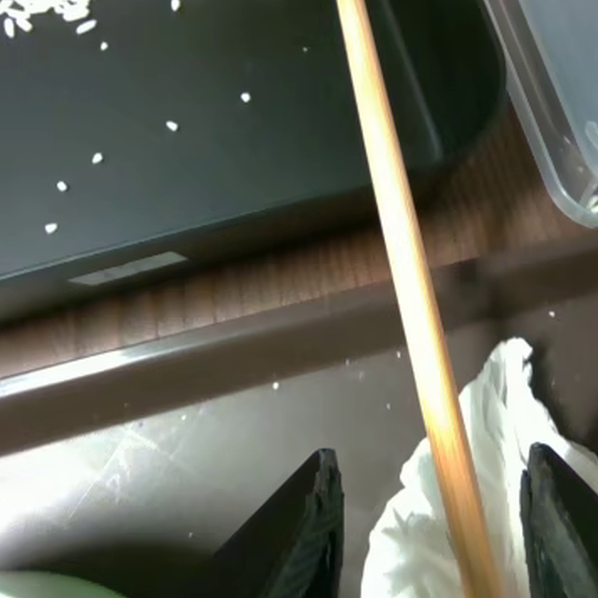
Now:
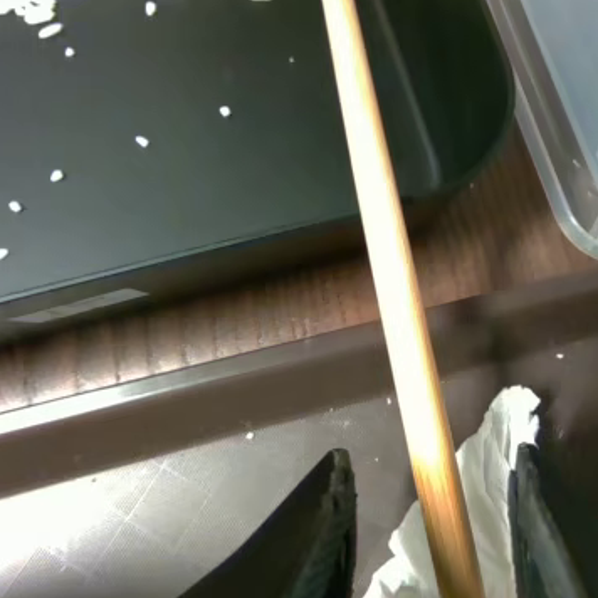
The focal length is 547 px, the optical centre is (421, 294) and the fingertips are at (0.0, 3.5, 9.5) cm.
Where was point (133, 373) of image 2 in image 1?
[171, 330]
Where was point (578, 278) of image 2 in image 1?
[569, 242]
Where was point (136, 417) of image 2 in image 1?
[175, 367]
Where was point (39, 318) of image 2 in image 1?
[94, 279]
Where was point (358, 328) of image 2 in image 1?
[370, 289]
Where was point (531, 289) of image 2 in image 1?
[526, 252]
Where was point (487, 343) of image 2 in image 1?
[487, 301]
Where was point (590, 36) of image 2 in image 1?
[576, 24]
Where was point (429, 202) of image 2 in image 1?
[432, 175]
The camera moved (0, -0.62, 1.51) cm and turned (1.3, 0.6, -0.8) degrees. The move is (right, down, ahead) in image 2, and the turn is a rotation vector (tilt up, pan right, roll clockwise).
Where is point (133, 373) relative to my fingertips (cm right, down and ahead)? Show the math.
Match in image 1: (171, 330)
Lens distortion: small
Without the rotation = (171, 330) rotated by (-1.3, -0.6, 0.8) degrees = (163, 339)
Shift in y = 339 - 373 = -34 px
Pixels from centre = 339 - 294 = 45 px
Depth = (focal length × move down - pixels from centre × move ahead) / shift = (547 × (-0.62) - 45 × 1.51) / (-34) = (-339.14 - 67.95) / (-34) = -407.09 / (-34) = 12.0 cm
Right of the camera = (x - centre x) × depth / focal length = (133 - 421) × 12.0 / 547 = -6.3 cm
Down from the camera = (y - centre y) × depth / focal length = (373 - 294) × 12.0 / 547 = 1.7 cm
From the fingertips = (right, down, depth) - fingertips = (-6.3, 1.7, 12.0) - (0.0, 3.5, 9.5) = (-6.3, -1.8, 2.5) cm
Between the fingers? no
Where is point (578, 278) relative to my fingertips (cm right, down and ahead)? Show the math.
Match in image 1: (569, 242)
Lens distortion: small
Without the rotation = (569, 242) rotated by (-1.3, -0.6, 0.8) degrees = (563, 257)
Shift in y = 257 - 278 = -21 px
Pixels from centre = 257 - 294 = -37 px
Depth = (focal length × move down - pixels from centre × move ahead) / shift = (547 × (-0.62) - (-37) × 1.51) / (-21) = (-339.14 - (-55.87)) / (-21) = -283.27 / (-21) = 13.5 cm
Right of the camera = (x - centre x) × depth / focal length = (578 - 421) × 13.5 / 547 = 3.9 cm
Down from the camera = (y - centre y) × depth / focal length = (278 - 294) × 13.5 / 547 = -0.4 cm
From the fingertips = (right, down, depth) - fingertips = (3.9, -0.4, 13.5) - (0.0, 3.5, 9.5) = (3.9, -3.9, 4.0) cm
Between the fingers? no
